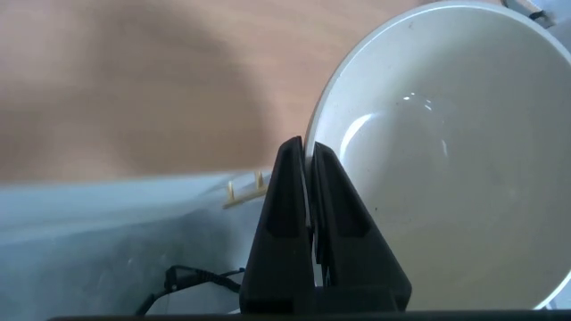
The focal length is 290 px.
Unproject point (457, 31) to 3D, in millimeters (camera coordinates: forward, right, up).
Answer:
(123, 73, 57)

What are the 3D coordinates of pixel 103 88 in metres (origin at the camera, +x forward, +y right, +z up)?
(0.180, -0.114, 0.047)

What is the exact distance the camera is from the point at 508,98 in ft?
0.47

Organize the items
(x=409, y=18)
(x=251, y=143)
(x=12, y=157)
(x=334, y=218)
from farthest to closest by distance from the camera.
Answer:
(x=251, y=143) → (x=12, y=157) → (x=409, y=18) → (x=334, y=218)

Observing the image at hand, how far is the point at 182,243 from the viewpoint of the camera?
0.91 metres

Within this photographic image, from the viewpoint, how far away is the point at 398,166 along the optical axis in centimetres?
16.0

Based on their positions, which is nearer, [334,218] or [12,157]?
[334,218]

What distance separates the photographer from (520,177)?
0.490 ft

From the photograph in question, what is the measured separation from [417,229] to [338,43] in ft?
0.83

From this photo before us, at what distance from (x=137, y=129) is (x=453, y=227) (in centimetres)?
19.6

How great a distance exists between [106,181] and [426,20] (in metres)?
0.18

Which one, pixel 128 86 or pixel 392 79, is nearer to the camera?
pixel 392 79

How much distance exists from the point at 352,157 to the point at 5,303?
3.021ft

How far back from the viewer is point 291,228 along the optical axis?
0.259 feet

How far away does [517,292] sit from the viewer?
0.432 feet

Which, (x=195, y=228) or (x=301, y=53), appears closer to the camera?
(x=301, y=53)

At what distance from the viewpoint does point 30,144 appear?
15.1 cm

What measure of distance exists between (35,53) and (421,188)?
0.23 meters

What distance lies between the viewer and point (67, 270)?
0.74 meters

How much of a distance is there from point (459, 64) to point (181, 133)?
0.17 m

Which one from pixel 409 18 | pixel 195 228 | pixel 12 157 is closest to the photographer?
pixel 409 18

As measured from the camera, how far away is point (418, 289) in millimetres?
141

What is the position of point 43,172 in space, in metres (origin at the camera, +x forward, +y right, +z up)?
(0.150, -0.128, -0.005)
